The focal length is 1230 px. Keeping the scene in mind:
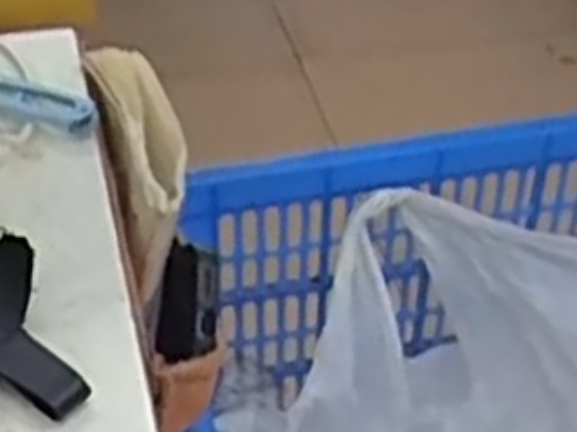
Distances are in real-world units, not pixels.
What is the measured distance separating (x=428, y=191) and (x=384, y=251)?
0.220 feet

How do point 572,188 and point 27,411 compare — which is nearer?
point 27,411

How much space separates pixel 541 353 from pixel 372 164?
16.9 cm

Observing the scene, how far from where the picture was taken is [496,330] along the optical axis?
83.3 cm

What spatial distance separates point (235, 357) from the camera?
3.027ft

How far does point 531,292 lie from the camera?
0.810 meters

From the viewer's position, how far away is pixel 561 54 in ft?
6.529

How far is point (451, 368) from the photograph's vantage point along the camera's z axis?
86.2cm

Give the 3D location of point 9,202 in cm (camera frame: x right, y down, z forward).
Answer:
(-12.2, -0.6, 53.5)

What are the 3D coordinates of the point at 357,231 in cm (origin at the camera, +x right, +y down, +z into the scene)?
(4.7, 1.0, 83.8)

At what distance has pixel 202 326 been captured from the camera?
55.6 cm

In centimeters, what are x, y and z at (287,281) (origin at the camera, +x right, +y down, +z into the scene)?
(-0.1, 4.8, 89.4)

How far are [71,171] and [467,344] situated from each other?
0.396 meters

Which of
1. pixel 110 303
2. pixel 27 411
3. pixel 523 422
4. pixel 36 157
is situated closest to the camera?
pixel 27 411

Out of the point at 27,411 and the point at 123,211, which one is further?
the point at 123,211

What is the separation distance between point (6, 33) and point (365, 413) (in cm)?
33.6

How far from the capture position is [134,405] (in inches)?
17.62

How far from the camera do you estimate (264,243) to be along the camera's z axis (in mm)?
855

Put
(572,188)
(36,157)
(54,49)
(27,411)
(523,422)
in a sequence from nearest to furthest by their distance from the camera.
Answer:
1. (27,411)
2. (36,157)
3. (54,49)
4. (523,422)
5. (572,188)

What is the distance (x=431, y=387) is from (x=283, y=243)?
0.469 ft

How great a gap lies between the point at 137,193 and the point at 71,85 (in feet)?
0.304

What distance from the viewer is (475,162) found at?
86.6 centimetres
